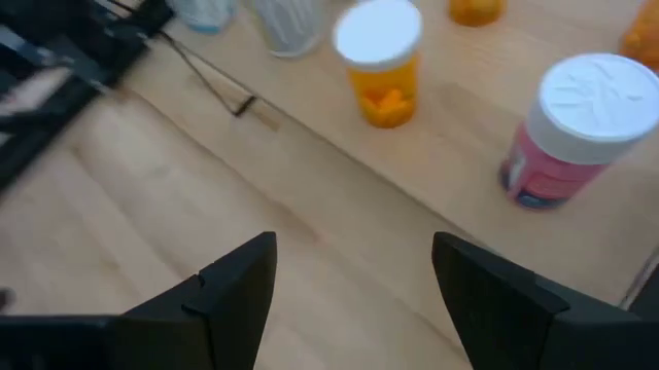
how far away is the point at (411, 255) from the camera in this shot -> 0.332 m
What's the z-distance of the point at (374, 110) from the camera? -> 0.207 m
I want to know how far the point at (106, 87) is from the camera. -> 0.548 m
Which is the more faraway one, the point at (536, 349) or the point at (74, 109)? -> the point at (74, 109)
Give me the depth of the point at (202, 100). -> 0.491 m
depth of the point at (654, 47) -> 0.185 m
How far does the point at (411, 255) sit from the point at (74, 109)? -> 0.574 m
